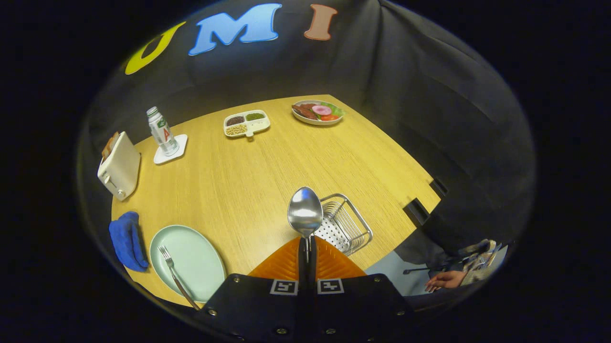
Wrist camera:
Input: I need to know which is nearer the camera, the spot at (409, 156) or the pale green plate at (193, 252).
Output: pale green plate at (193, 252)
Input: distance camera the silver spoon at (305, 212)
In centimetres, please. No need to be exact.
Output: 15
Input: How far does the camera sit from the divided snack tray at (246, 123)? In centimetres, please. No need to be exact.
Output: 48
